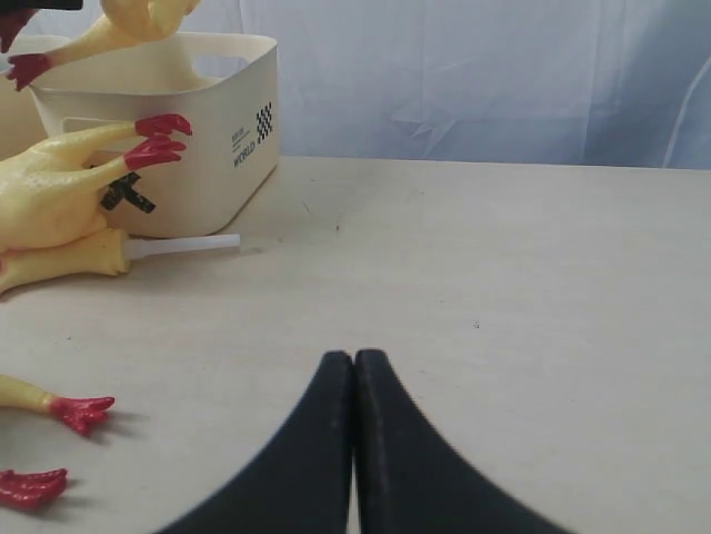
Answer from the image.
Is the rubber chicken @ column 26, row 492 within a radius of 100 mm around the gripper fingertips?
Answer:
no
